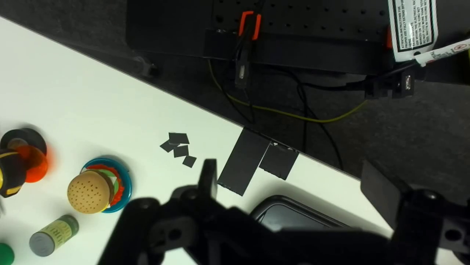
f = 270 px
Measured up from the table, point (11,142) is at 1.6 centimeters.
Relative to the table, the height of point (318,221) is 2.3 centimeters.
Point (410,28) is 5.3 centimeters above the table.
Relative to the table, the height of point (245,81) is 4.7 centimeters.
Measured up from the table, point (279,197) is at 2.5 centimeters.
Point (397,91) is 2.9 centimeters above the table.
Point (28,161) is 2.3 centimeters above the table.
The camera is 44.0 centimeters above the table.
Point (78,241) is 0.0 centimeters above the table.
